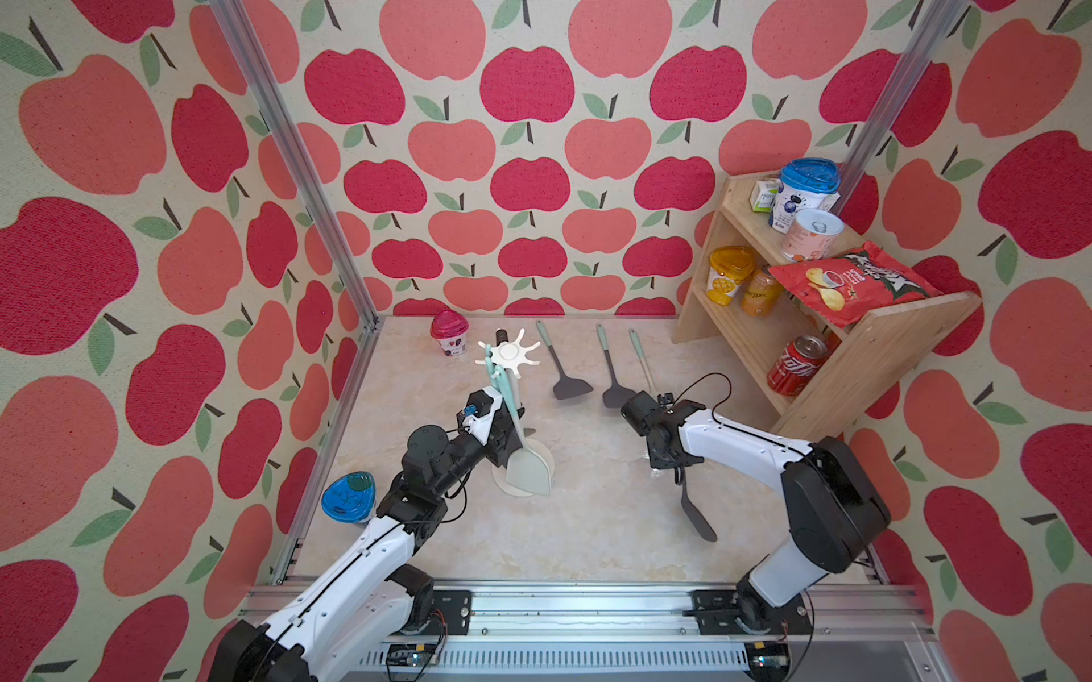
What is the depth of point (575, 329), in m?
1.215
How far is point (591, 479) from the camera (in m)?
0.926
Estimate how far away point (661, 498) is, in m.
0.901
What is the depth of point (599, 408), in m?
1.047
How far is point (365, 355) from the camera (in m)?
1.187
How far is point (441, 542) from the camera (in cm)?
83.4
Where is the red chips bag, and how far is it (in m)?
(839, 291), 0.634 m
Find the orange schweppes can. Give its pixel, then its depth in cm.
(760, 294), 88.4 cm
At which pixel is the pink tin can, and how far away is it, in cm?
(810, 235), 68.1 cm
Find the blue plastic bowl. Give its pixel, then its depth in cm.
(350, 497), 79.2 cm
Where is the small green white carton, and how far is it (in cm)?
(765, 191), 79.5 cm
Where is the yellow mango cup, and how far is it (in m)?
(730, 265), 0.909 m
